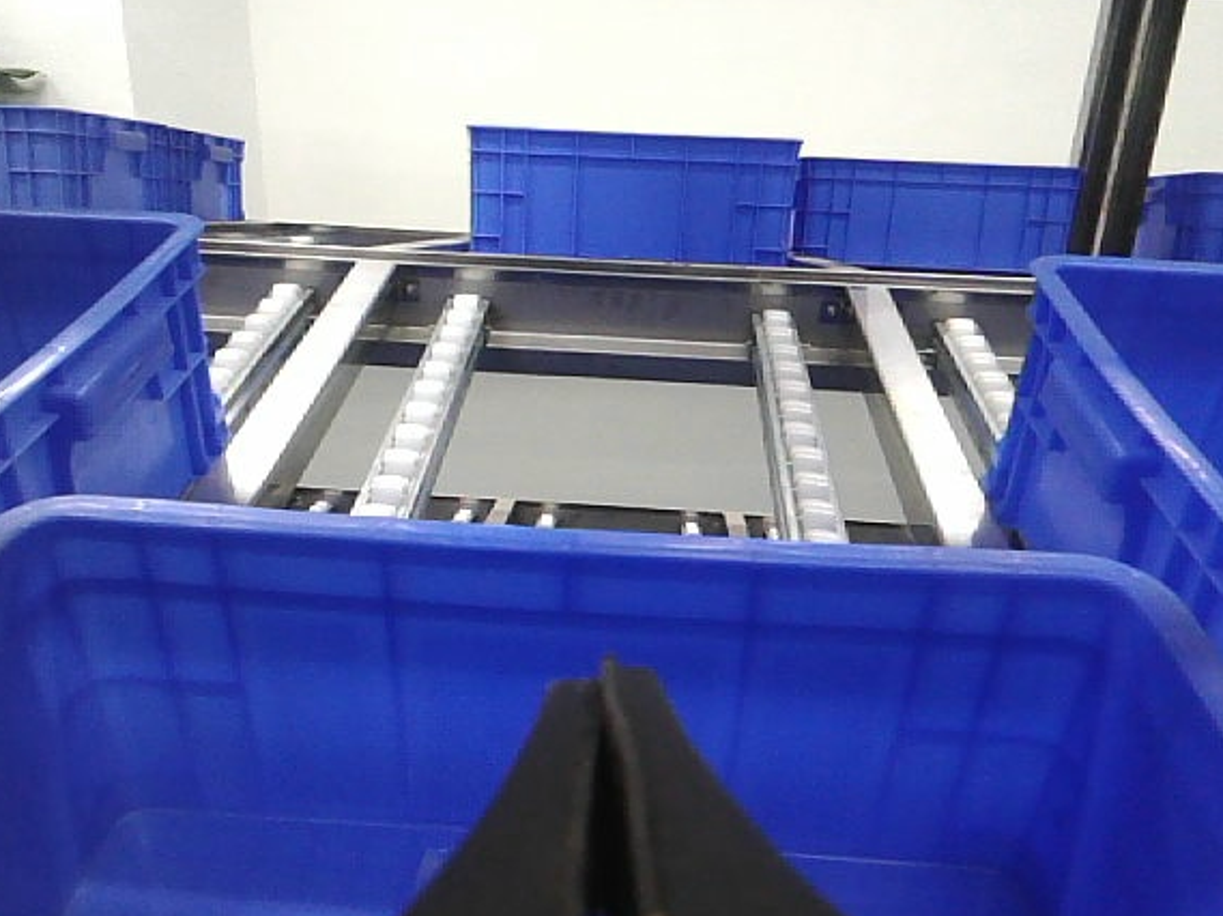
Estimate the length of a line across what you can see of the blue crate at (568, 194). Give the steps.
True size ≈ 39.7 cm
Edges: (473, 189), (791, 203)
Size in the image = sqrt((791 - 473)^2 + (203 - 189)^2) = 318 px
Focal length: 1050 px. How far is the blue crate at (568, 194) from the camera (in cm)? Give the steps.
Distance = focal length * true size / size in the image = 1050 * 39.7 / 318 = 131.1 cm
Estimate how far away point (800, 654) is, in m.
0.402
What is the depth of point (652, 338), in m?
1.023
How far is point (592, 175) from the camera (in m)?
1.311
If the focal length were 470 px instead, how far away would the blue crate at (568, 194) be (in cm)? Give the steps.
Distance = focal length * true size / size in the image = 470 * 39.7 / 318 = 58.7 cm
